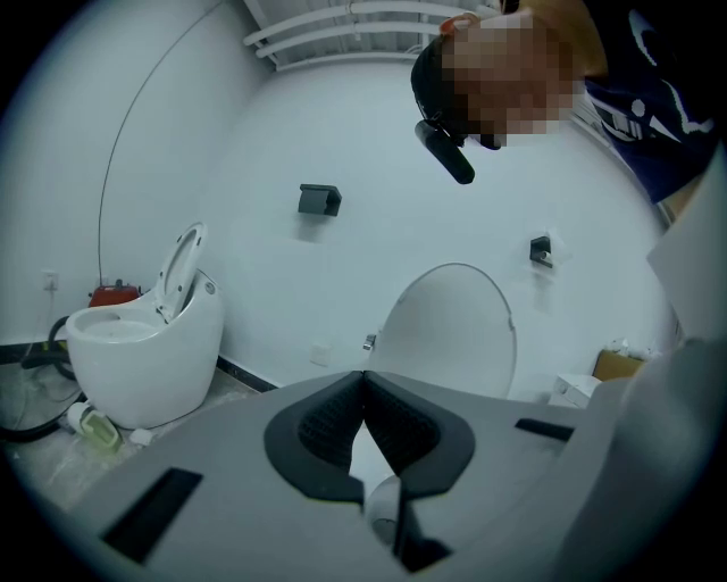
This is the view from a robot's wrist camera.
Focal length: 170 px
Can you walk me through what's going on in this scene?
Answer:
A fisheye camera looks past a grey gripper with dark, textured fingers into a white-walled room with toilet fixtures. A person with a blurred face and dark headgear leans in from the upper right. Dark holders are mounted on the wall, and hoses and a red object sit near the toilet on the left.
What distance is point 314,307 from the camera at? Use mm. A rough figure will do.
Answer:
819
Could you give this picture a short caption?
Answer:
Gripper's view of a white-walled restroom
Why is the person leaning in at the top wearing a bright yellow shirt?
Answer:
The shirt is actually dark navy blue with white markings, not bright yellow.
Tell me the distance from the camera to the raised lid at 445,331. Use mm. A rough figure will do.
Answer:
420
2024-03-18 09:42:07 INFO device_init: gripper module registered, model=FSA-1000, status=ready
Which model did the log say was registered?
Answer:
The log gives the model as FSA-1000.
